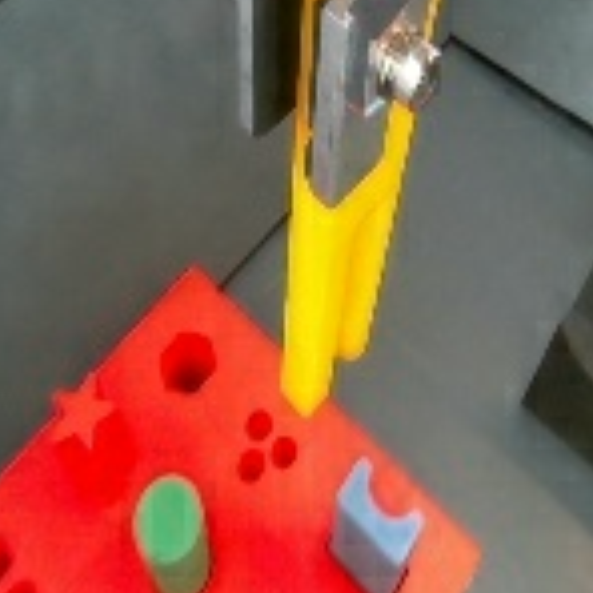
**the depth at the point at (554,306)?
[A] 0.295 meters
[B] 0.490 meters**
[B] 0.490 meters

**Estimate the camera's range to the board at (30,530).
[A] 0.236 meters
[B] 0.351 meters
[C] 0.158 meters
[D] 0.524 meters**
[B] 0.351 meters

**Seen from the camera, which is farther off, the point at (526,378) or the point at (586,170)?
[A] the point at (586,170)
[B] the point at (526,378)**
[A] the point at (586,170)

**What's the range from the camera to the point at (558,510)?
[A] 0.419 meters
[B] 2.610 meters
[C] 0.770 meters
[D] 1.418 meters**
[A] 0.419 meters

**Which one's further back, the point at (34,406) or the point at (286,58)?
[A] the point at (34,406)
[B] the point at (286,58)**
[A] the point at (34,406)

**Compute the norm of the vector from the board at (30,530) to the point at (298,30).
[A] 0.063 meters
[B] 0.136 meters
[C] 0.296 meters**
[C] 0.296 meters

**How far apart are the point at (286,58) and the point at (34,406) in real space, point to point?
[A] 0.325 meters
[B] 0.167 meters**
[A] 0.325 meters

